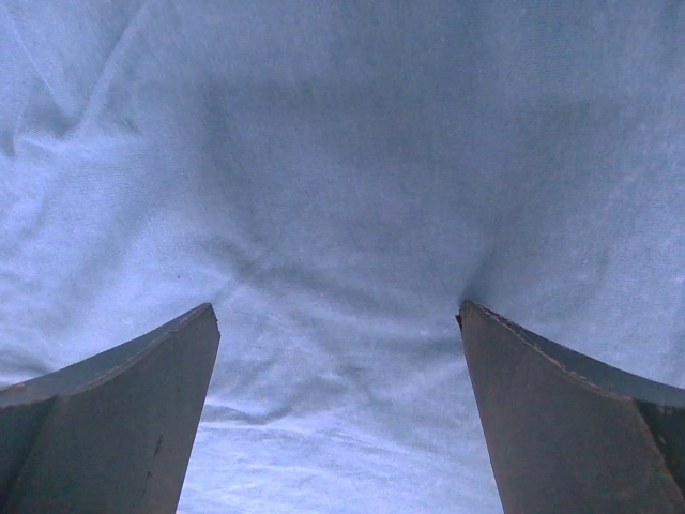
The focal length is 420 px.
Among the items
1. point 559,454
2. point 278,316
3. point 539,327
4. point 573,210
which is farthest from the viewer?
point 278,316

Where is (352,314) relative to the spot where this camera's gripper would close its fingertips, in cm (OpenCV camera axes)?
(0.5, 0.3, 1.7)

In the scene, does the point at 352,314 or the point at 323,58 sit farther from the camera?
the point at 352,314

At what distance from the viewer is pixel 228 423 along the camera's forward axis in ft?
0.720

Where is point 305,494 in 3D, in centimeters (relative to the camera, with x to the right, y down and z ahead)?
(-2.2, 13.1, 23.5)

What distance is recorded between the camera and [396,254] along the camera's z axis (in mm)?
149

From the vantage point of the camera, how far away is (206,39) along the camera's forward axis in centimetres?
12.8

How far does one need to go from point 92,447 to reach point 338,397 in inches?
5.01

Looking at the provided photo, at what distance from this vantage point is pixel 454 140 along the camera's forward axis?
4.97 inches

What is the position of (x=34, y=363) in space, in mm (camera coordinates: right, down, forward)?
(-177, 58, 236)

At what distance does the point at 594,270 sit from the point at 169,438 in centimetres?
13.7

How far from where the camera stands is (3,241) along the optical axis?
19.3cm

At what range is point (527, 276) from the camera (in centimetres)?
14.2

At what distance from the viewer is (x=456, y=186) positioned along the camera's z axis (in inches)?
5.22

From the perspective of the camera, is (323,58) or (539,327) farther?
(539,327)

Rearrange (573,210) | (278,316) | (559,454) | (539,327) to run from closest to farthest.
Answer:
(559,454) < (573,210) < (539,327) < (278,316)

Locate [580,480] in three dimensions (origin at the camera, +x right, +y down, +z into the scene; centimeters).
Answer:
(4.3, 4.0, 7.6)

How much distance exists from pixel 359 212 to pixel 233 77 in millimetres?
59

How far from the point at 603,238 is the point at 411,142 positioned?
0.220ft

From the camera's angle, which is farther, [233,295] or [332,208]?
[233,295]

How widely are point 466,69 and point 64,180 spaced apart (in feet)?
0.516

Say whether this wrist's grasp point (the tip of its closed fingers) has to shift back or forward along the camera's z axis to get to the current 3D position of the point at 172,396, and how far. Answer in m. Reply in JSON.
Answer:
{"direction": "back", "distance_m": 0.040}

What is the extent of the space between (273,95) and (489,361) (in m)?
0.105

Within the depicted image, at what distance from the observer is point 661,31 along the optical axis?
0.338ft

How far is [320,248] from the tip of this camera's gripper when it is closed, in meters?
0.024

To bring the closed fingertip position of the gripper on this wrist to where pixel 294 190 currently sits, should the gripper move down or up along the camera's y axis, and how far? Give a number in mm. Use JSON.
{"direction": "up", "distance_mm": 43}

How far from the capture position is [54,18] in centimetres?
13.6
